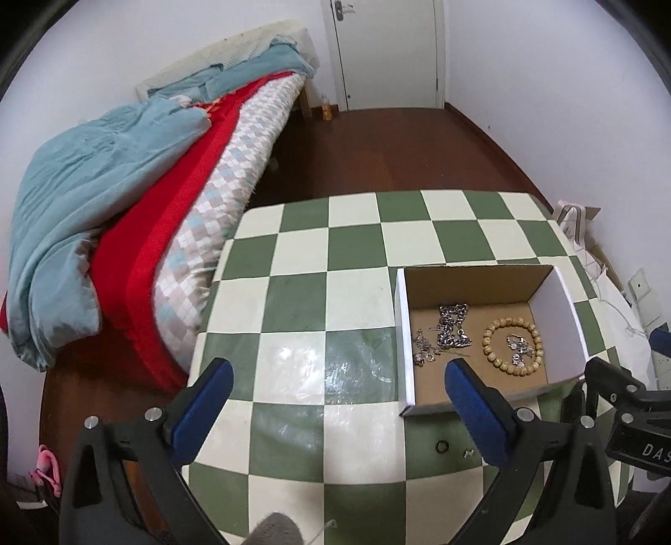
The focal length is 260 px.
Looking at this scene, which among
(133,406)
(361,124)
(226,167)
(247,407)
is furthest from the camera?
(361,124)

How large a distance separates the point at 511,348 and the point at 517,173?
1.354 meters

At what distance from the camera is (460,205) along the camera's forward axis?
1.208 ft

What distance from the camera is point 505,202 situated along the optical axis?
0.364 meters

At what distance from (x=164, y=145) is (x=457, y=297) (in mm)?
738

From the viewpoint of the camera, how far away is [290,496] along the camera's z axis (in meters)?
0.180

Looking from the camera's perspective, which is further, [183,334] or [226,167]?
[226,167]

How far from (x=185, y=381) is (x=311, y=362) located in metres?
0.309

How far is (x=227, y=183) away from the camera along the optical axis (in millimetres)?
495

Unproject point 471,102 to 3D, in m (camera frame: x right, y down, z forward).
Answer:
(0.970, -1.324, 1.328)

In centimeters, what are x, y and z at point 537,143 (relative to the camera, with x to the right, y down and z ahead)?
(97.5, -68.9, 82.2)

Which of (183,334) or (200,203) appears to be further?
(200,203)

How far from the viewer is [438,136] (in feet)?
4.737

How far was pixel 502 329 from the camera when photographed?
9.68 inches

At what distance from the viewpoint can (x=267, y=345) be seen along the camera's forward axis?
0.276 metres

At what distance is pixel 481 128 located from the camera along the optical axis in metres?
1.331

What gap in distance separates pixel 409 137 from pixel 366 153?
0.374m

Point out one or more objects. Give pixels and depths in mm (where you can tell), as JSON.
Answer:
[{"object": "white door", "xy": [386, 50]}, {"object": "open cardboard box", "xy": [566, 302]}, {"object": "bed", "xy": [126, 201], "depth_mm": 414}, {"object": "wooden bead bracelet", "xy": [491, 336]}, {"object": "heavy silver chain", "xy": [451, 325]}, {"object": "small black ring", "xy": [441, 447]}]
